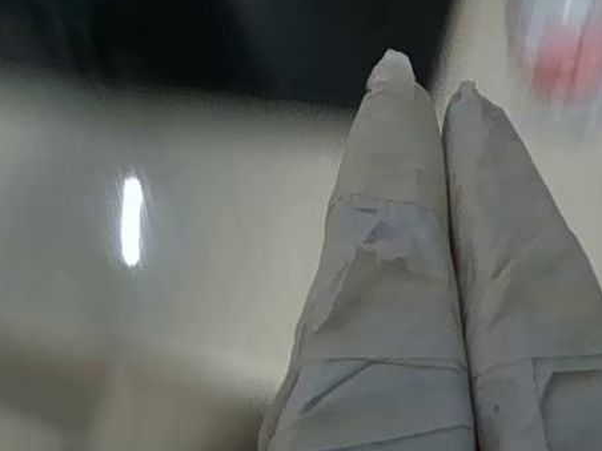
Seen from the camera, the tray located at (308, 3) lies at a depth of 545 millimetres.
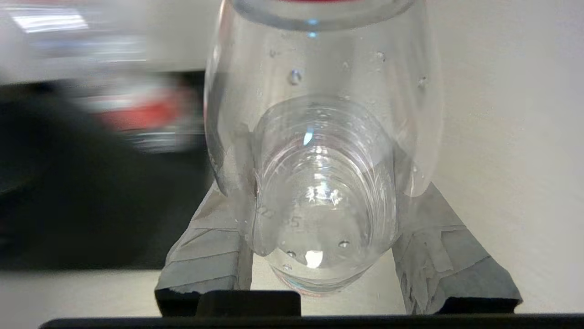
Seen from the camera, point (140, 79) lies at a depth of 355 millimetres.
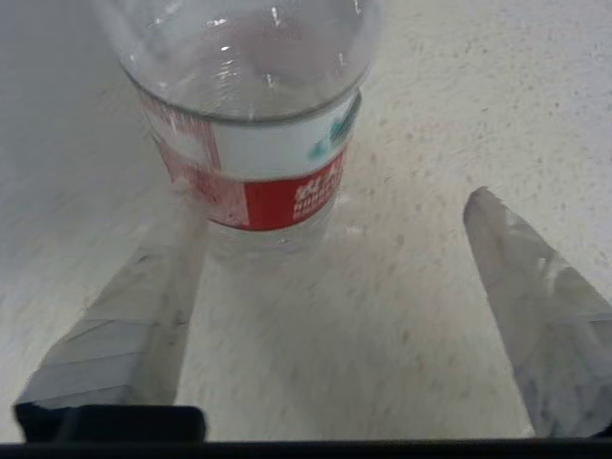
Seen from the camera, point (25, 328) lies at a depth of 161 millimetres.
